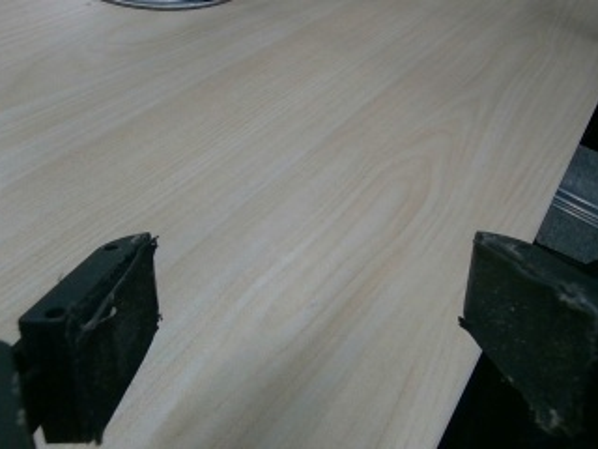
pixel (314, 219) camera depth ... 17.5 cm
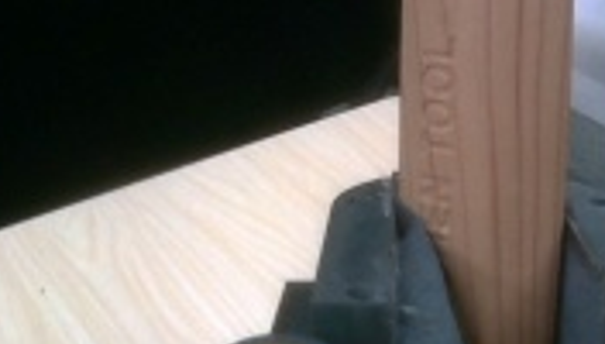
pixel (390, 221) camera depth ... 9.0 cm
